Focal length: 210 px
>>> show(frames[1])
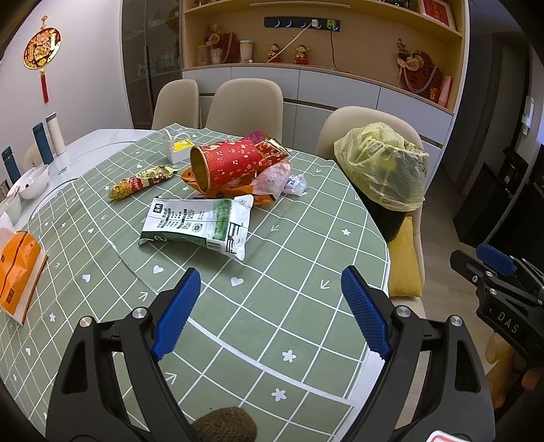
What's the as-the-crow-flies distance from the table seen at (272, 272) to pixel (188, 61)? 1.523 meters
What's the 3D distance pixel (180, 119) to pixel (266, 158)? 1.170 meters
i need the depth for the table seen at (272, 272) 0.250 meters
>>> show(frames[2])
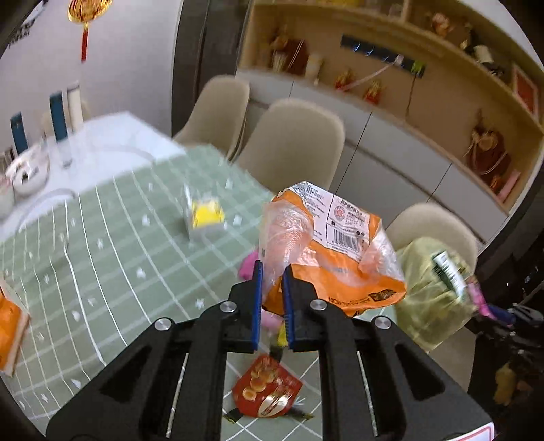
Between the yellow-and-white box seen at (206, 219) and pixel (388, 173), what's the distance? 0.828 meters
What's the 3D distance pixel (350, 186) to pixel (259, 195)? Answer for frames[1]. 0.198 meters
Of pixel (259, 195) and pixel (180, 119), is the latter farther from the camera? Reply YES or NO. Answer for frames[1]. YES
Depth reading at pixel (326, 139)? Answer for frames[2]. 0.784 meters
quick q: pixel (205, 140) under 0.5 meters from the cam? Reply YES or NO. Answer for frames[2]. NO
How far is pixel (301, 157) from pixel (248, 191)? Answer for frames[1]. 0.246 meters
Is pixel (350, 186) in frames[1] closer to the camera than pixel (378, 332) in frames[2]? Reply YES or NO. NO
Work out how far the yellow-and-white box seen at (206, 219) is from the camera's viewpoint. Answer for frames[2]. 0.334 meters
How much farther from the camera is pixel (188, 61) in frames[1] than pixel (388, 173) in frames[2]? 0.251 meters
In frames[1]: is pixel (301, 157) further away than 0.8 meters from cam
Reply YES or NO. NO
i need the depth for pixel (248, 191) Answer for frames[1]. 0.282 meters
